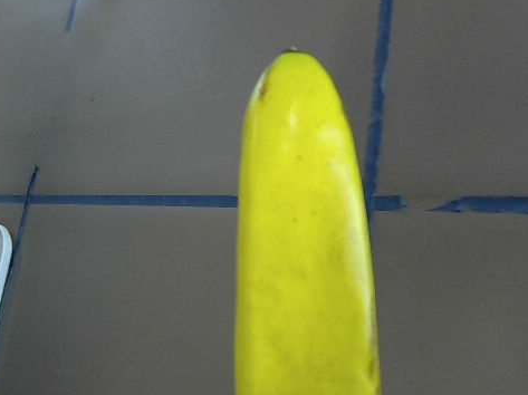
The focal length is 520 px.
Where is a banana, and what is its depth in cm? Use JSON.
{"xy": [307, 379], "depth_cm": 10.8}
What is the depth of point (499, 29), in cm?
32.5
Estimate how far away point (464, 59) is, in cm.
33.4
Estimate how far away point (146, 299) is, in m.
0.44
